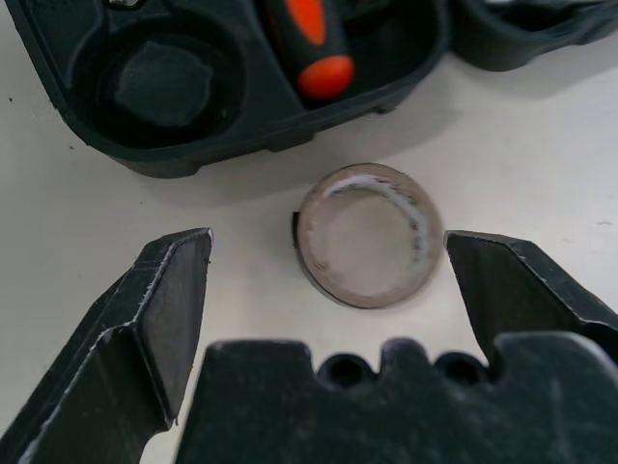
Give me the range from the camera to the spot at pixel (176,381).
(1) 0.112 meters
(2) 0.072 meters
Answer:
2
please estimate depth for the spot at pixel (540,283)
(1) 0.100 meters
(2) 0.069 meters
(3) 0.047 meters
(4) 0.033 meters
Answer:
2
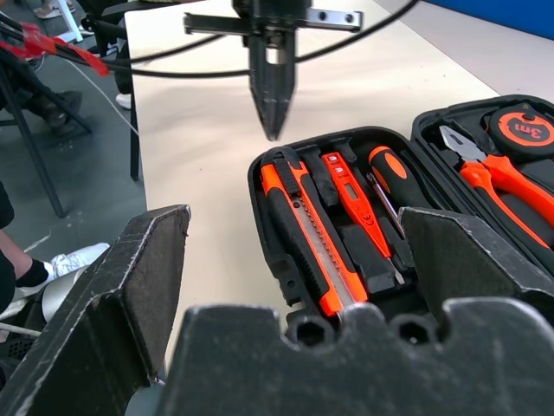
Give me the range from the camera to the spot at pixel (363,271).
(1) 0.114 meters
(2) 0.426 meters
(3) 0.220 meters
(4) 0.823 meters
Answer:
3
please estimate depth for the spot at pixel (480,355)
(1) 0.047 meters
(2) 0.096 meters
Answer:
1
